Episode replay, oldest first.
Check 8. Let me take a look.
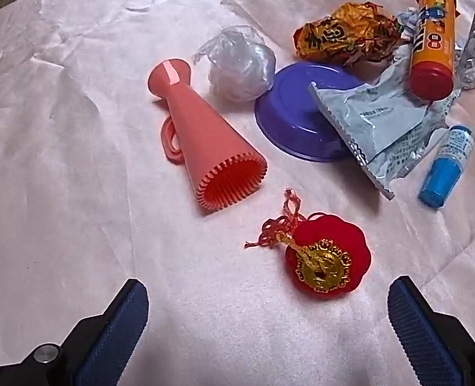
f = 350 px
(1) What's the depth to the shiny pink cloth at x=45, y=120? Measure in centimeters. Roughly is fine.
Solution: 22cm
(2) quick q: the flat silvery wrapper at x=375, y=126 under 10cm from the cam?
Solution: no
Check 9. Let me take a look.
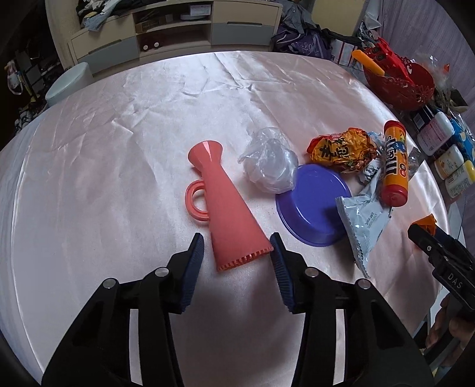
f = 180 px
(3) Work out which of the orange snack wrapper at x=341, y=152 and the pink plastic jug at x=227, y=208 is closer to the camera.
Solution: the pink plastic jug
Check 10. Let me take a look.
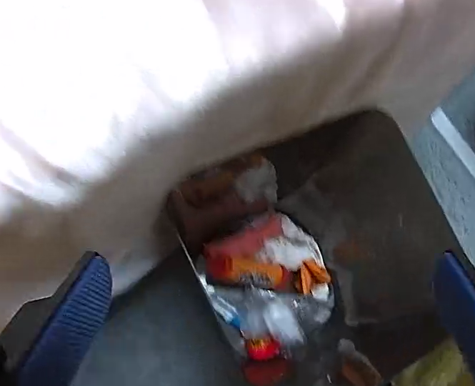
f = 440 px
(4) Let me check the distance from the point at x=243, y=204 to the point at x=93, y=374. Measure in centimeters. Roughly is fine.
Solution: 27cm
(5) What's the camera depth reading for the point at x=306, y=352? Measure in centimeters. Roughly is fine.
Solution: 49cm
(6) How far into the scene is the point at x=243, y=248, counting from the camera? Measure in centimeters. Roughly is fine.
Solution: 51cm
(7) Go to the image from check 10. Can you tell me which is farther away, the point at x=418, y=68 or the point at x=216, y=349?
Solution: the point at x=216, y=349
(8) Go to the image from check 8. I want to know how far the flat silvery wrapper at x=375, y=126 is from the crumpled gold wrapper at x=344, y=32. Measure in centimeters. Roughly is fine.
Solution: 7cm
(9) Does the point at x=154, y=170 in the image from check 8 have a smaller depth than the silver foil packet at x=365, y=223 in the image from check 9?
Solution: no
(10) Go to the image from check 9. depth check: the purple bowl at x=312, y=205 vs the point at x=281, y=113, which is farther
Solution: the point at x=281, y=113
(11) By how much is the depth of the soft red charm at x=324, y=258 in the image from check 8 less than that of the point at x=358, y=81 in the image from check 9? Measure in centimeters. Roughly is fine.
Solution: 13cm
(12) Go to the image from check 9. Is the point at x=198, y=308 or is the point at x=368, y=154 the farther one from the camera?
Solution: the point at x=368, y=154
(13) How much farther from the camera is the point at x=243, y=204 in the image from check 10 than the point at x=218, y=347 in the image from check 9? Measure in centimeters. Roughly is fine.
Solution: 42cm
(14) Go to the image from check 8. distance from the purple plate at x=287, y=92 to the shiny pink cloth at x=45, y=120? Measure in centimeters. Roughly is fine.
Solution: 17cm
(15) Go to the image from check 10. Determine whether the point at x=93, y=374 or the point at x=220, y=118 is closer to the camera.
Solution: the point at x=220, y=118
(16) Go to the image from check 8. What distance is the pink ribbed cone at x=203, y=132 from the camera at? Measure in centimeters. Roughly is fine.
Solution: 17cm
